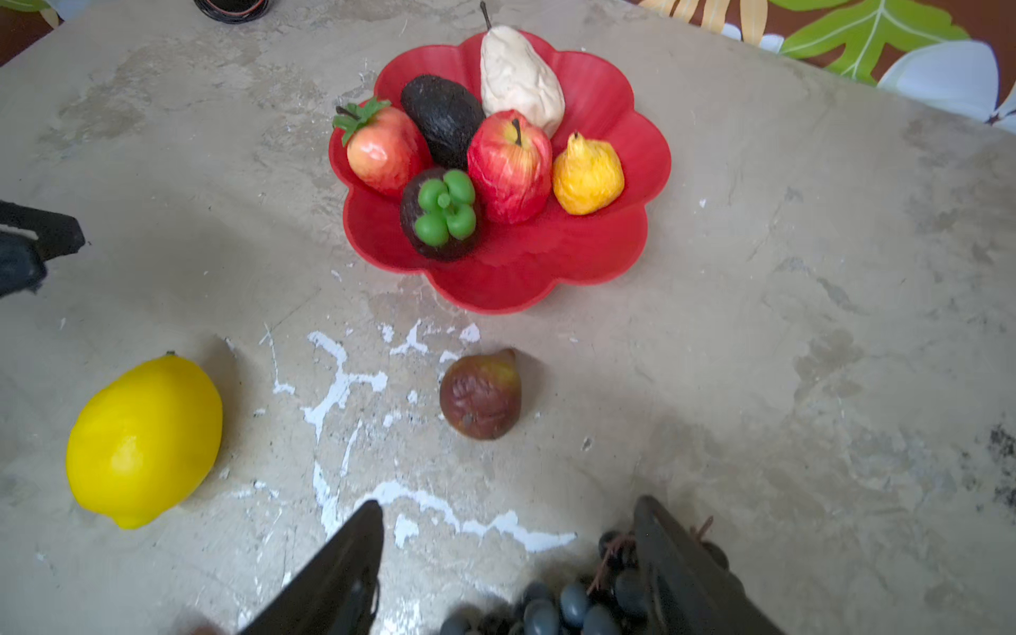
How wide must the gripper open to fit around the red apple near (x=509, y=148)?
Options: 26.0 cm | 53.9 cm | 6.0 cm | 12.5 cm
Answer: 6.0 cm
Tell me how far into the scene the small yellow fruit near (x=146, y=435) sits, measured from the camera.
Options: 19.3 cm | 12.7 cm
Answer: 19.3 cm
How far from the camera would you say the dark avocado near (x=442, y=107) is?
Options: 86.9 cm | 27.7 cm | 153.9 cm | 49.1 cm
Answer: 27.7 cm
